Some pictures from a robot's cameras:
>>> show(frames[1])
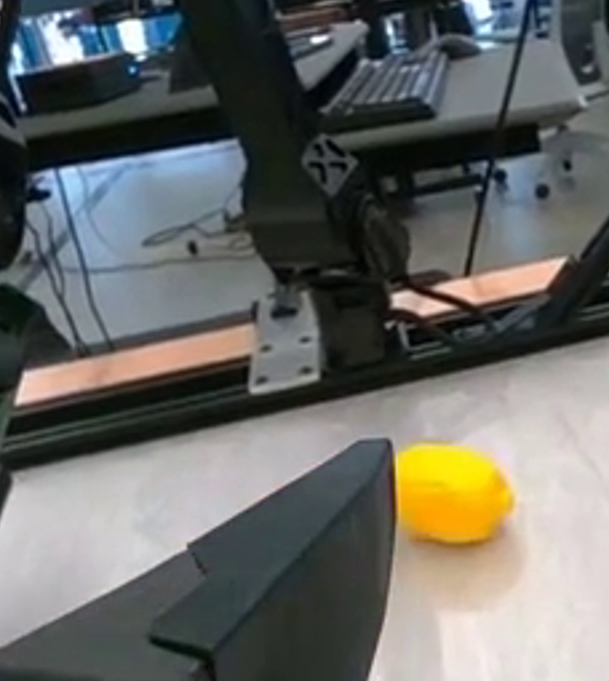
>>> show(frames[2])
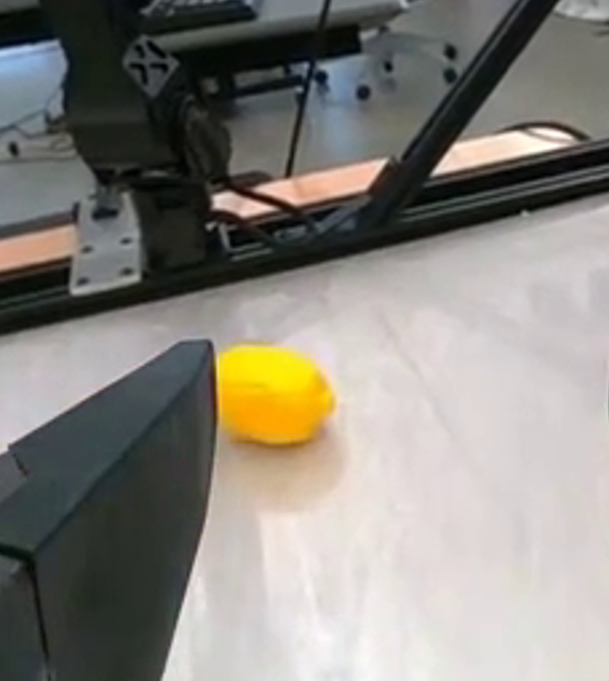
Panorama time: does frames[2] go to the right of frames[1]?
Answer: yes
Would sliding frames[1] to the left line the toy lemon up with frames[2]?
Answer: yes
